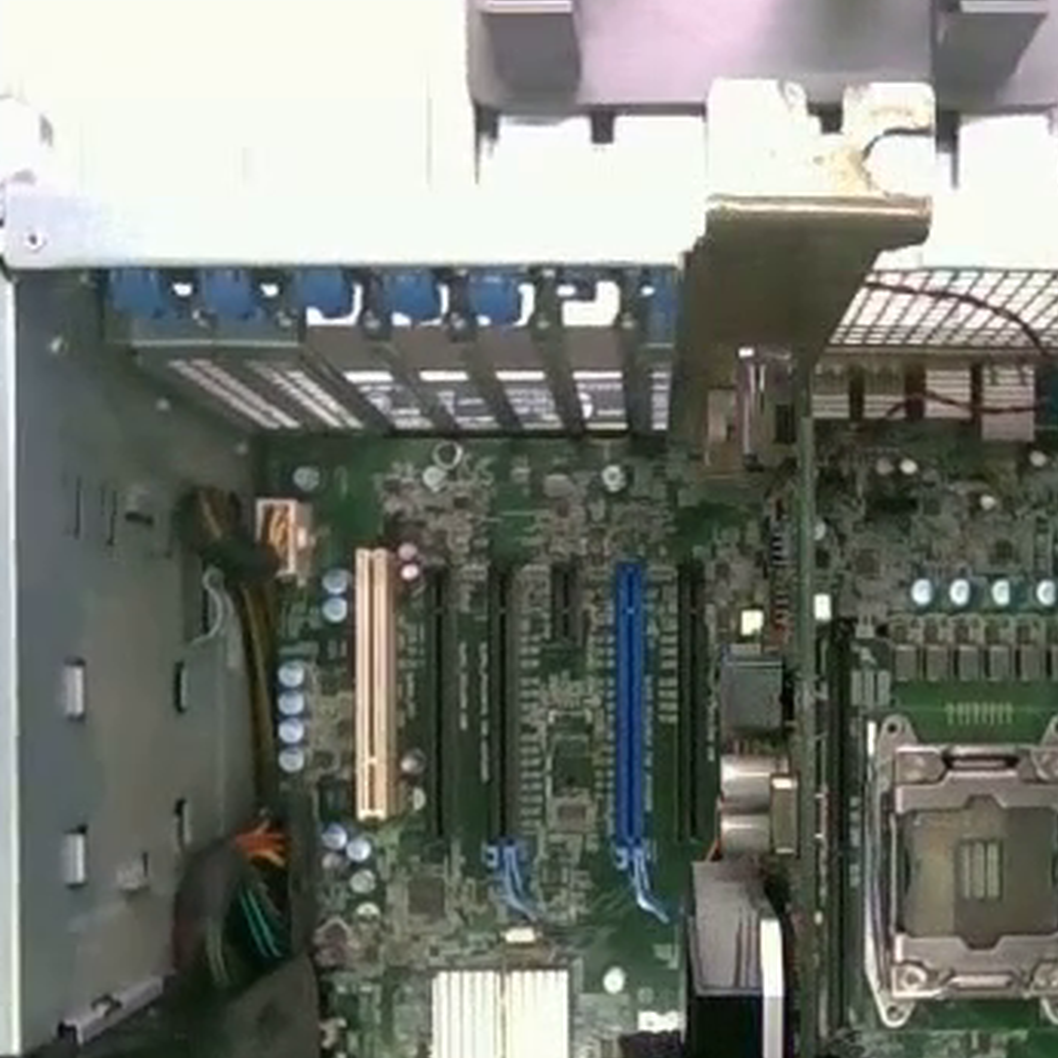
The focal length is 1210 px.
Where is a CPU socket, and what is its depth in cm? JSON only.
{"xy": [979, 826], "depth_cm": 39.8}
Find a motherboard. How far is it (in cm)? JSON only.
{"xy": [571, 670], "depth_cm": 39.7}
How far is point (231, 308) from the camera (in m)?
0.28
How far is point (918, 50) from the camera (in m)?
0.41
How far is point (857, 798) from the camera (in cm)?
39.8
